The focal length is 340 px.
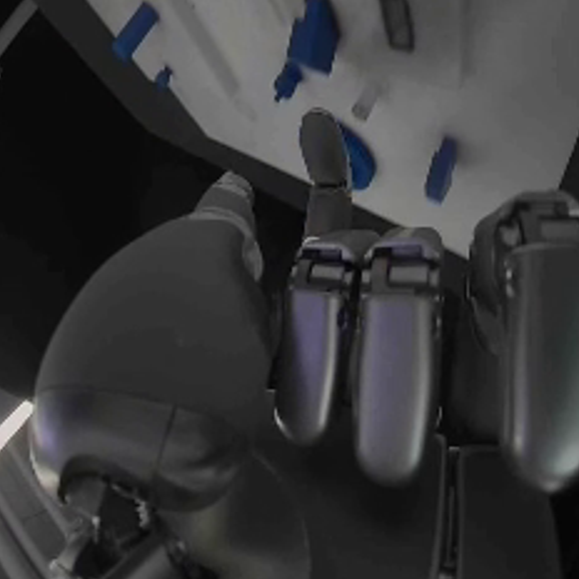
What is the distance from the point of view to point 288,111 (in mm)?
239

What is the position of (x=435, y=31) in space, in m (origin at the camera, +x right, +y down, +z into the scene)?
(0.055, -0.072, 0.101)

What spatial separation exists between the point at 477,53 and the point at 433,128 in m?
0.053

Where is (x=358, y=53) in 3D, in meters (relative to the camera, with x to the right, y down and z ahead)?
(0.033, -0.084, 0.136)

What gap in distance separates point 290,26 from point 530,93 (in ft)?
0.372

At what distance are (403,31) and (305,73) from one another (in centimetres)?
8.7

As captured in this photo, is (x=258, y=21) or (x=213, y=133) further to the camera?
(x=213, y=133)

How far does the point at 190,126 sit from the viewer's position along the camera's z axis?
458mm

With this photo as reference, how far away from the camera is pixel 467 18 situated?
9.6cm

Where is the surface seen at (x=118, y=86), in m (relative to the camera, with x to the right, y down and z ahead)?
(-0.320, -0.292, 0.526)

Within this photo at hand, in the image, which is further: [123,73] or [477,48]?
[123,73]

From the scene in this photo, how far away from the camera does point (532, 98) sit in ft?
0.342

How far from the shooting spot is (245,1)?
146 millimetres

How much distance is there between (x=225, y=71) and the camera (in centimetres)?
23.3

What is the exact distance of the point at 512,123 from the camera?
121 millimetres

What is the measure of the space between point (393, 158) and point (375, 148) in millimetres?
13

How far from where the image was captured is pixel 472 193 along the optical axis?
7.12 inches

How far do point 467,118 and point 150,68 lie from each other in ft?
0.975

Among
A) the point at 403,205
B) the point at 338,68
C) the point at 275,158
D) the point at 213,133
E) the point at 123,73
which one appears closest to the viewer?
the point at 338,68

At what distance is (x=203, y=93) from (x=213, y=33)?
4.24 inches

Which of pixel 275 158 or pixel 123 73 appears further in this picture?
pixel 123 73

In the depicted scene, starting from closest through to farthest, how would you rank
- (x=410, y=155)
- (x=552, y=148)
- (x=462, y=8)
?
(x=462, y=8) < (x=552, y=148) < (x=410, y=155)

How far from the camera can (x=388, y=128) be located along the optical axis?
18.3 cm
